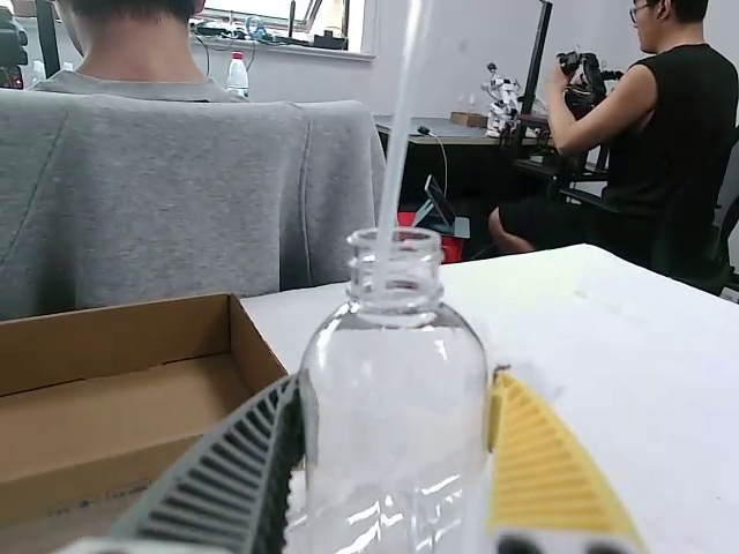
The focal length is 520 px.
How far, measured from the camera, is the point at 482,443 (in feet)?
0.376

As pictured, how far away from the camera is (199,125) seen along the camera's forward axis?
1.581 feet

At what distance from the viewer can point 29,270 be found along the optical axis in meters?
0.469

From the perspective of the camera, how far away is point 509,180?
7.173 feet

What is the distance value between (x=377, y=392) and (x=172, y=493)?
0.137 ft

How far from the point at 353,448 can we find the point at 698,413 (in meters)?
0.416

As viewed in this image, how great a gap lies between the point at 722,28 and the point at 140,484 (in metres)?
3.040

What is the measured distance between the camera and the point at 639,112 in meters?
1.263

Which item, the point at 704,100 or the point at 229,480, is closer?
the point at 229,480

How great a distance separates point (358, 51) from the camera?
284.6 centimetres

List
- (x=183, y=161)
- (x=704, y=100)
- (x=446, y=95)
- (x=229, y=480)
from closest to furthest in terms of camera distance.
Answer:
(x=229, y=480) < (x=183, y=161) < (x=704, y=100) < (x=446, y=95)

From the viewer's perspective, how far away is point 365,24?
111.14 inches

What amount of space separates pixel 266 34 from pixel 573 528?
9.669 feet

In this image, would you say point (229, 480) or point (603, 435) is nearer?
point (229, 480)

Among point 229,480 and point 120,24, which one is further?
point 120,24

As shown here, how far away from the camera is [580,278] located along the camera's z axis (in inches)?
26.13

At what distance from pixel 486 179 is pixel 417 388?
7.203ft

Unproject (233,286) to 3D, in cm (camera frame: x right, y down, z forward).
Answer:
(-14.4, 0.7, 54.8)

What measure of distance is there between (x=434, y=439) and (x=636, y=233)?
4.723 ft

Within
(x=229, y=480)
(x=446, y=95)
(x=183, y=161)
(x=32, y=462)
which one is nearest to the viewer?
(x=229, y=480)

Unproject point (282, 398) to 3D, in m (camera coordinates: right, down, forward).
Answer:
(-0.019, 0.025, 0.110)

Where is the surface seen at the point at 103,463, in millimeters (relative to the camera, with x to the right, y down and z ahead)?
(-139, 95, 273)

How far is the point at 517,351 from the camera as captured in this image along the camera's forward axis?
1.624 ft
